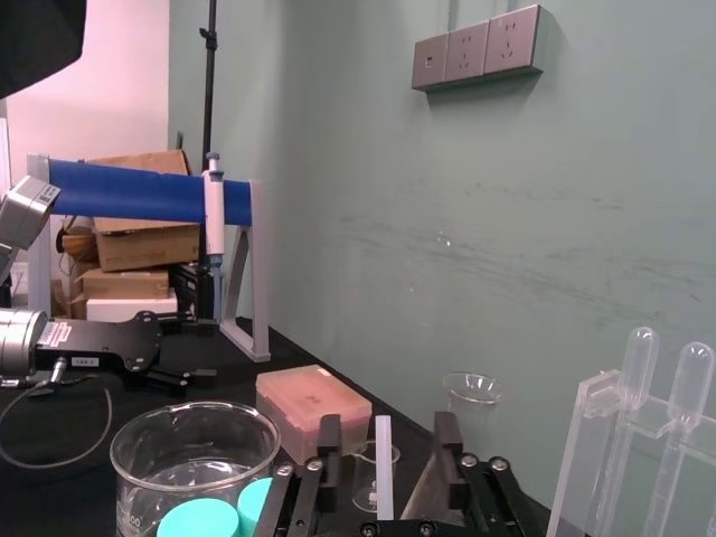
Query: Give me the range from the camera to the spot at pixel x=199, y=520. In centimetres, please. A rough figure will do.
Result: Estimated at 19 centimetres.
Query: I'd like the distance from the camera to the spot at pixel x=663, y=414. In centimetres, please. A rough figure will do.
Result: Around 21 centimetres.
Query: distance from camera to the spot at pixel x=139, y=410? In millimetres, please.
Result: That's 521 millimetres.
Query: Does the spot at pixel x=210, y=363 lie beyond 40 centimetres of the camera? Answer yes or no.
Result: yes
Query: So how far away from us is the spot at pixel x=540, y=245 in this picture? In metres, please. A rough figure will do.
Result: Close to 0.70 metres.
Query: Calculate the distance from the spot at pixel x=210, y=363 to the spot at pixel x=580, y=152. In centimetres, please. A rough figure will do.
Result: Around 63 centimetres, point to point.
